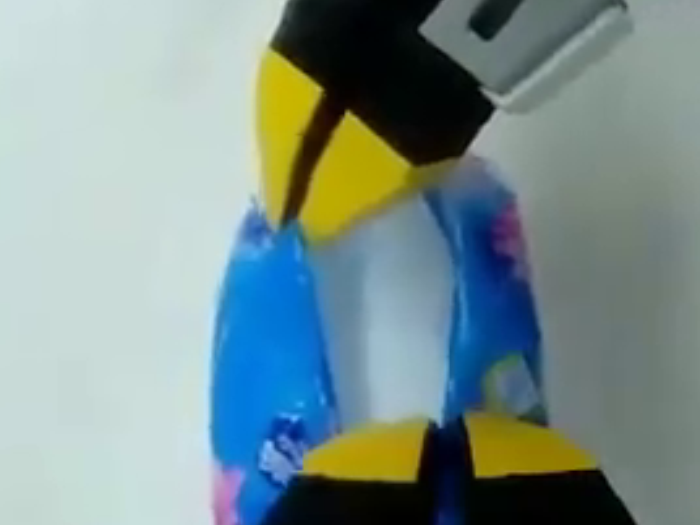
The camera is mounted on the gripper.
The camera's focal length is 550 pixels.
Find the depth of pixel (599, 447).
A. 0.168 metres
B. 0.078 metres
A.
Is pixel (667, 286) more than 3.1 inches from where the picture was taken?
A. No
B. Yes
B.
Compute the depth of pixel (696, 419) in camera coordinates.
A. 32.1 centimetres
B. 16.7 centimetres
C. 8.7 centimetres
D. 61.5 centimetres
B.
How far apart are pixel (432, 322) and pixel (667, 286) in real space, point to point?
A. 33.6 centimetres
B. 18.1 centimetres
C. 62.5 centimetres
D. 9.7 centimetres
D.
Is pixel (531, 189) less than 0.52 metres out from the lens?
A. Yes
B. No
A.
